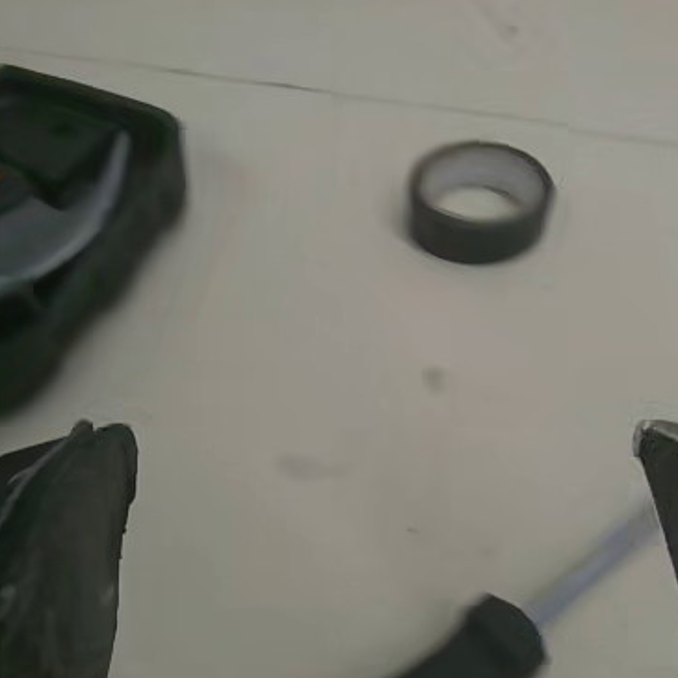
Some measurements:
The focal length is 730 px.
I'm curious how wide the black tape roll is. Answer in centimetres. 5.2
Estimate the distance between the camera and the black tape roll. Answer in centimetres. 28.7
